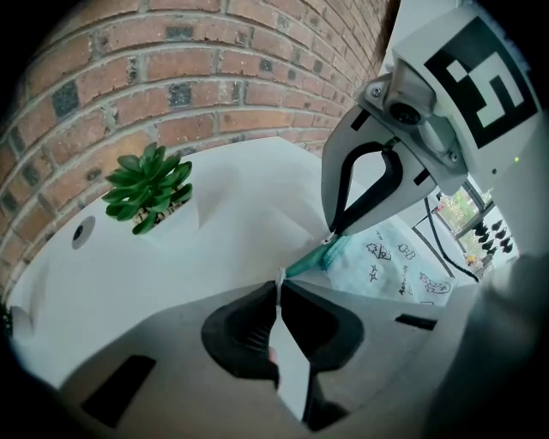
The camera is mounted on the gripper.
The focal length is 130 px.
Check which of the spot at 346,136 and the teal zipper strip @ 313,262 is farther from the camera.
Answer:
teal zipper strip @ 313,262
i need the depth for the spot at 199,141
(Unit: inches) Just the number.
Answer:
8.6
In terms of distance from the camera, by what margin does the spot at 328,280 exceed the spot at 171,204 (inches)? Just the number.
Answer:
1.2
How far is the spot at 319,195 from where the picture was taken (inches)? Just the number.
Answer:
7.9
